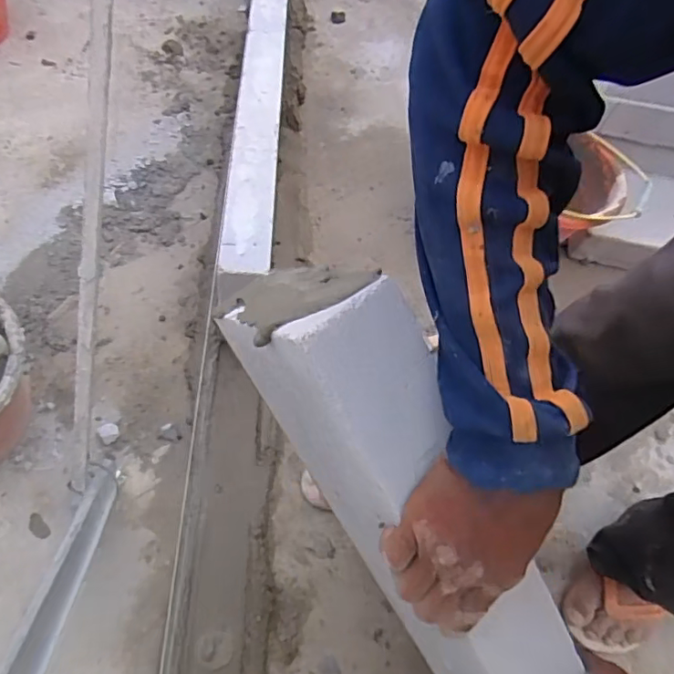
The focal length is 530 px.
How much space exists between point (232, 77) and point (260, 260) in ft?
2.73

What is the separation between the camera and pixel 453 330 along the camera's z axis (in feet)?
1.04

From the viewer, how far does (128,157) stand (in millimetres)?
1128

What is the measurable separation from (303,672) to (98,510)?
13.20 inches

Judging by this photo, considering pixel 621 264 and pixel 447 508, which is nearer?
pixel 447 508

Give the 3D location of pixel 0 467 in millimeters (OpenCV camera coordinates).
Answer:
(-507, 196, 743)

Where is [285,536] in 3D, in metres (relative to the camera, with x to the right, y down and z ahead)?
(-0.078, 0.288, 0.771)

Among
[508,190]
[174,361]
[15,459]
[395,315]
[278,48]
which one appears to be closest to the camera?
[508,190]

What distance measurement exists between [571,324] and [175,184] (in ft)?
2.85

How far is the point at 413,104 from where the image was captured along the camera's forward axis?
12.14 inches

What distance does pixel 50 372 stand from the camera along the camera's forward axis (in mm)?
838

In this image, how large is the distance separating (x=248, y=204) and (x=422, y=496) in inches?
23.06

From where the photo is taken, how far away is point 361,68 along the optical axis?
146.3 cm

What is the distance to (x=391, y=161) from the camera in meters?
1.25

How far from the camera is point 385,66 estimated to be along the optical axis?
148.0 centimetres

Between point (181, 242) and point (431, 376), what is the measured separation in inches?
31.62

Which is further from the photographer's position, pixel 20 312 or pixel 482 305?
pixel 20 312

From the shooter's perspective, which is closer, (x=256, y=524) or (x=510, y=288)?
(x=510, y=288)

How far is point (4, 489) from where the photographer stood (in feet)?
2.40

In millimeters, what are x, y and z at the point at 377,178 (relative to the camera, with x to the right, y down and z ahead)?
(82, -356, 1218)

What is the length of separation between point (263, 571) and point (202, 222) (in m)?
0.67

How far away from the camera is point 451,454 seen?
33.5 centimetres

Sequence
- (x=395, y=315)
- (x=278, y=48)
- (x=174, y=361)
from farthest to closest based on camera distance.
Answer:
(x=278, y=48) > (x=174, y=361) > (x=395, y=315)
